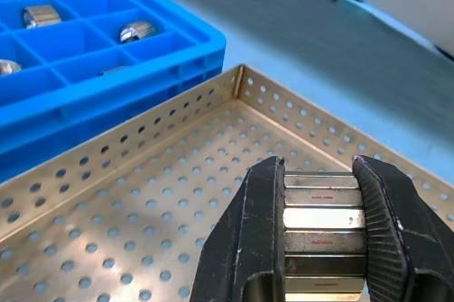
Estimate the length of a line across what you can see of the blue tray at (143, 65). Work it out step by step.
Real size ≈ 15.0 cm
Opposite edges: (22, 65), (221, 65)
Size in pixels = 221 - 22 = 199 px
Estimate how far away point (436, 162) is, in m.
0.346
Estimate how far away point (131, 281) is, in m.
0.194
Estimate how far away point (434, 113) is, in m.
0.413
